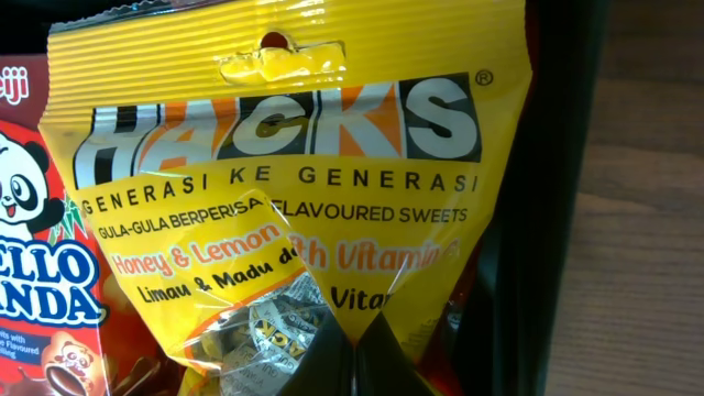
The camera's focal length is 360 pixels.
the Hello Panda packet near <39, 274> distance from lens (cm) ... 10.7
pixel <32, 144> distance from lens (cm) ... 10.0
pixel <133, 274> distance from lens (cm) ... 9.0
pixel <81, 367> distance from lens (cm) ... 11.0
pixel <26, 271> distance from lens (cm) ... 10.8
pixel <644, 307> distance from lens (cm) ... 14.4
